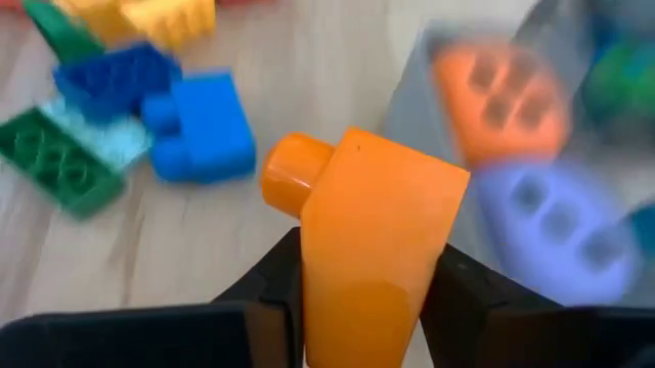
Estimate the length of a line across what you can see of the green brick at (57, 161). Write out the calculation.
Actual span ≈ 3.2 cm
Opposite edges: (39, 186), (74, 141)
Span in the image = √((74 − 39)² + (186 − 141)²) = 57 px
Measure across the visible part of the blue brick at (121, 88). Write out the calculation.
Actual span ≈ 3.9 cm
Opposite edges: (111, 52), (129, 113)
Span in the image = √((129 − 111)² + (113 − 52)²) = 64 px
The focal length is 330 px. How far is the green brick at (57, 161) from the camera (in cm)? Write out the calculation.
Depth = focal length × actual span / span in the image = 330 × 3.2 / 57 = 18.5 cm
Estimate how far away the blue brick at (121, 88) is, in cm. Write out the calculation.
Depth = focal length × actual span / span in the image = 330 × 3.9 / 64 = 20.1 cm
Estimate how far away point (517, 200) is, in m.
0.164
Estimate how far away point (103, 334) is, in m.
0.035
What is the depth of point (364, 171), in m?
0.087
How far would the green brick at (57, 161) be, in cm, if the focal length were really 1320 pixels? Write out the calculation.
Depth = focal length × actual span / span in the image = 1320 × 3.2 / 57 = 74.1 cm
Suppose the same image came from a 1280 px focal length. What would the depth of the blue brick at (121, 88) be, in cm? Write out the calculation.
Depth = focal length × actual span / span in the image = 1280 × 3.9 / 64 = 78.0 cm
